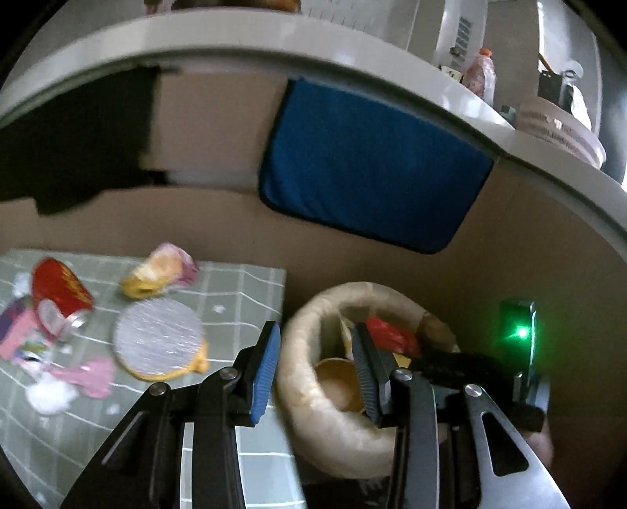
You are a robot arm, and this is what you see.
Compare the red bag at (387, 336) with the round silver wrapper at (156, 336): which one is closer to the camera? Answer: the round silver wrapper
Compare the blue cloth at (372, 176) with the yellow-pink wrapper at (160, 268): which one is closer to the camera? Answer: the yellow-pink wrapper
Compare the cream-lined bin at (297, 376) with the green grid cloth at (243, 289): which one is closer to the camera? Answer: the cream-lined bin
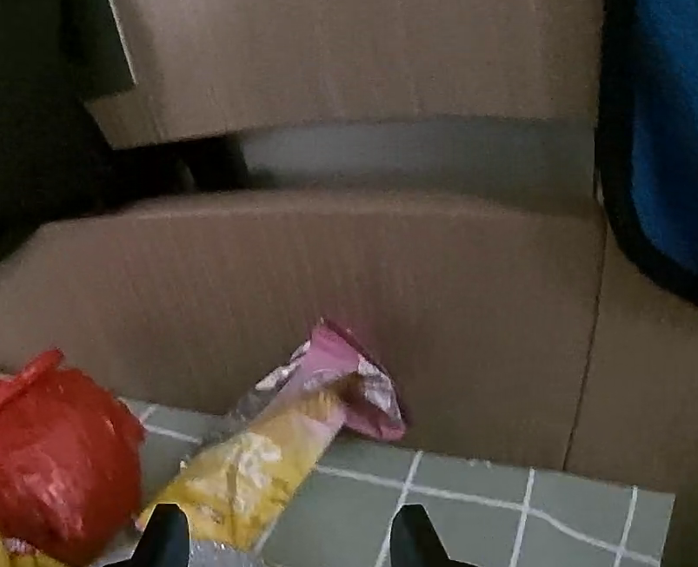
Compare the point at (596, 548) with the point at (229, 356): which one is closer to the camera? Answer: the point at (596, 548)
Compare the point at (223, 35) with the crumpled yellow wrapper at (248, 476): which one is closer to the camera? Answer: the point at (223, 35)
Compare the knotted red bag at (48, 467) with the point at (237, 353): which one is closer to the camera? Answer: the knotted red bag at (48, 467)
